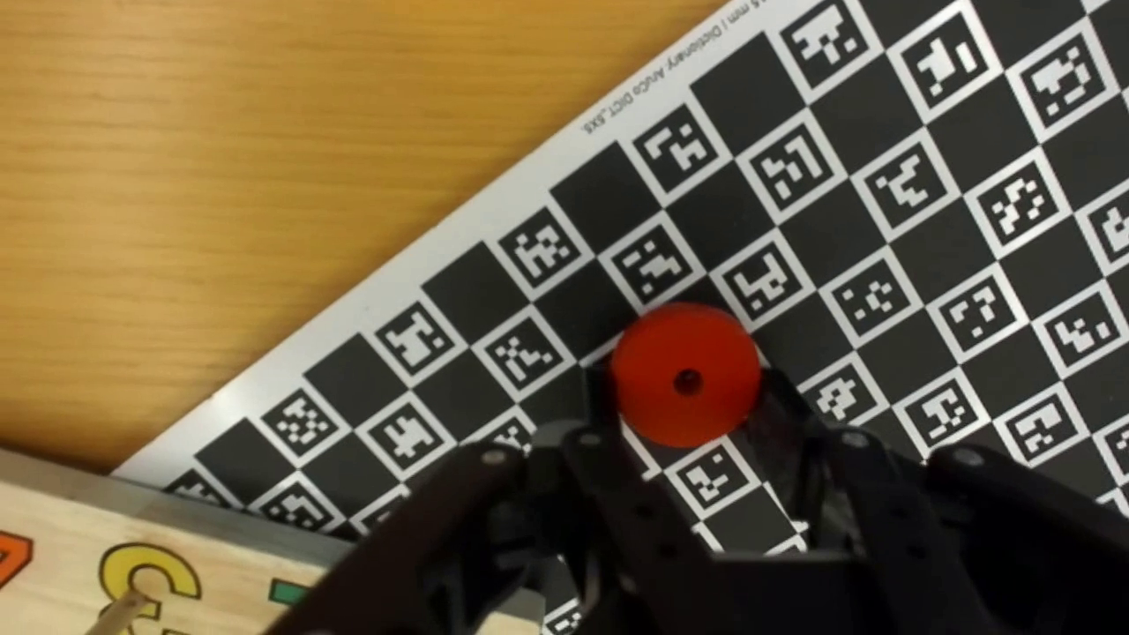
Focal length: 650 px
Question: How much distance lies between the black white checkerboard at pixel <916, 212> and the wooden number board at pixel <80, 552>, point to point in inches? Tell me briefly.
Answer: About 9.0 inches, straight-line.

